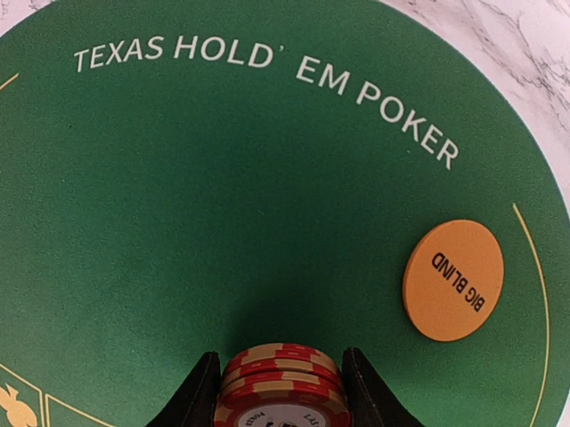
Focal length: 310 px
Operator: Estimate how far from the lens point <175, 50> is. Round it.
Robot: Approx. 10 cm
Operator: What's the as-the-crow-flies distance from point <465, 157> to the orange BIG BLIND disc @ <453, 280>? Round it.
Robot: Approx. 5 cm
Operator: What's the distance to point <345, 25> from the camera position? Round it.
Robot: Approx. 11 cm
Operator: Report the depth value at point <465, 157>. Round it.
Robot: Approx. 11 cm
Operator: Can you tell how far the orange BIG BLIND disc @ <453, 280> is from the camera? Round it.
Robot: Approx. 11 cm
